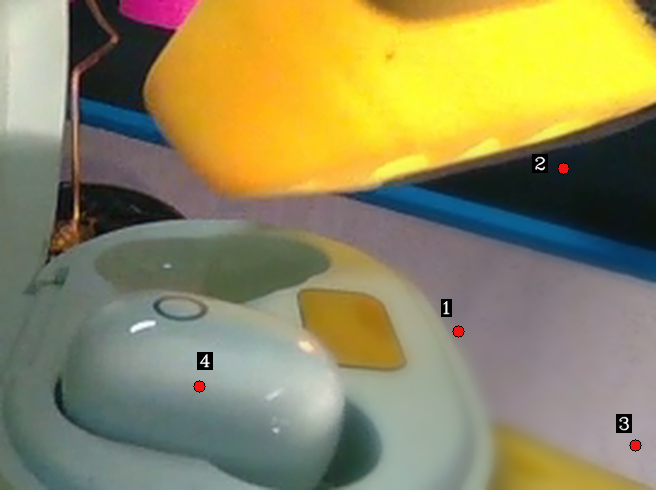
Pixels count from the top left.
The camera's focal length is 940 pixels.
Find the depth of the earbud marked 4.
Roughly 2.6 inches.
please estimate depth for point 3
Roughly 18.5 inches.
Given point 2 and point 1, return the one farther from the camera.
Point 2.
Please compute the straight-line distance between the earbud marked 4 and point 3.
Roughly 17.3 inches.
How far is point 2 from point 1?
Roughly 7.7 inches.
